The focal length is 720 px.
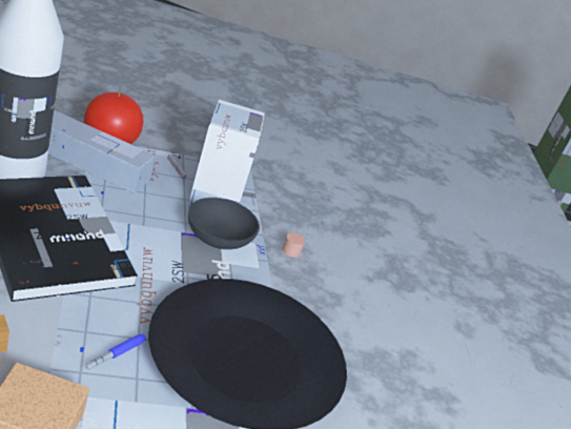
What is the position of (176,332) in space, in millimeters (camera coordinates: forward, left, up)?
(732, 111, -120)

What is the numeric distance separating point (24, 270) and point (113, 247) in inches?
4.15

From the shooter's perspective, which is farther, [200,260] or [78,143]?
[78,143]

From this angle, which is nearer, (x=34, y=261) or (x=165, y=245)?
(x=34, y=261)

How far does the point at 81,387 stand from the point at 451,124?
101.4 centimetres

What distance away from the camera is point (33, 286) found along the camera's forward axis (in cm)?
71.7

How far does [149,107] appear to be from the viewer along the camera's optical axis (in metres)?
1.132

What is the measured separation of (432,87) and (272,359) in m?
0.984

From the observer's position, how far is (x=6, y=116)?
81.1cm

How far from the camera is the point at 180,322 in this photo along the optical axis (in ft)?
2.448

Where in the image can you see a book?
[52, 237]

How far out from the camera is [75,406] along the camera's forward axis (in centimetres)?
59.5

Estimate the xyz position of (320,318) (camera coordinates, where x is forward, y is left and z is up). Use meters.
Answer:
(0.836, -0.039, -0.118)

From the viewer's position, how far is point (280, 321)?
2.616 feet

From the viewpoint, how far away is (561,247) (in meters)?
1.146

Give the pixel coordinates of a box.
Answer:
(33, 414)

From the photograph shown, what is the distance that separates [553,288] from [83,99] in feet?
2.429

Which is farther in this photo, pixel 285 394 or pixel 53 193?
pixel 53 193

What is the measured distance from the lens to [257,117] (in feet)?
3.042
